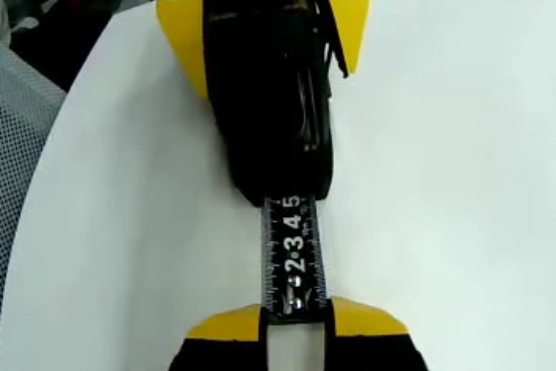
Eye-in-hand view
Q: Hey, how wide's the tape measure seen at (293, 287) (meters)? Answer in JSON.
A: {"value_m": 0.023}
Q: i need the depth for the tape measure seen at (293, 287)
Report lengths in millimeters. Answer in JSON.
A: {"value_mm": 120}
